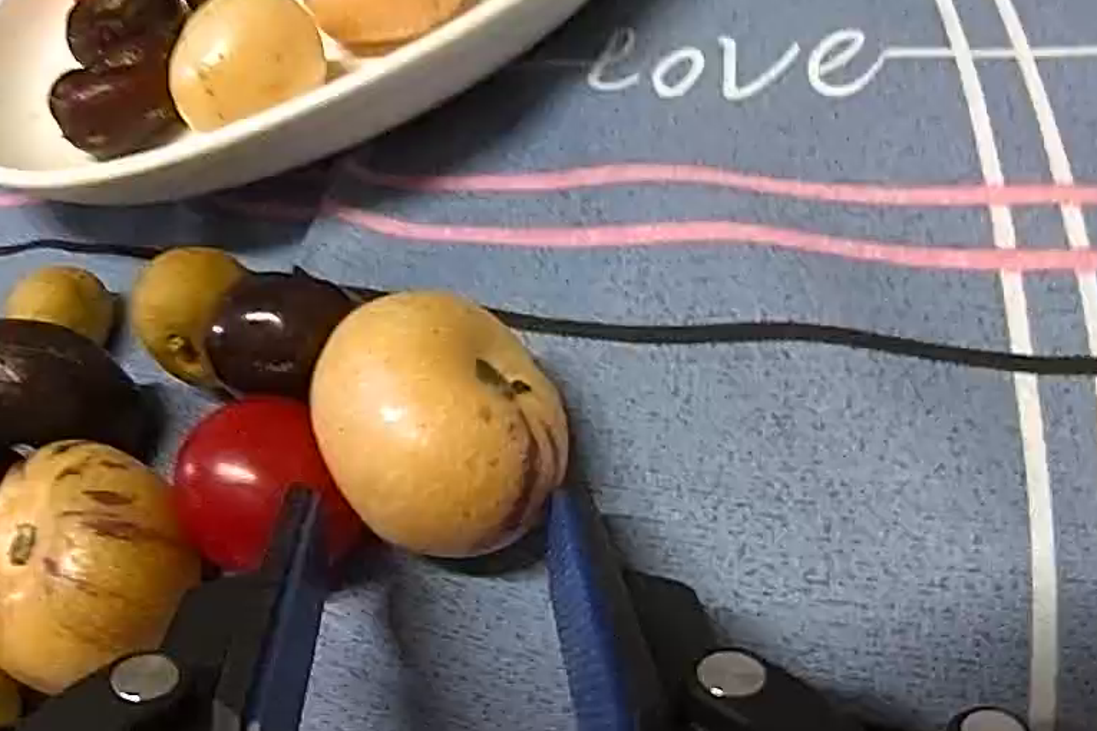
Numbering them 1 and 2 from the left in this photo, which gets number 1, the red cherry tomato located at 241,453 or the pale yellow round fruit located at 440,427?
the red cherry tomato
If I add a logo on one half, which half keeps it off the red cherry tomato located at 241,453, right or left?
right
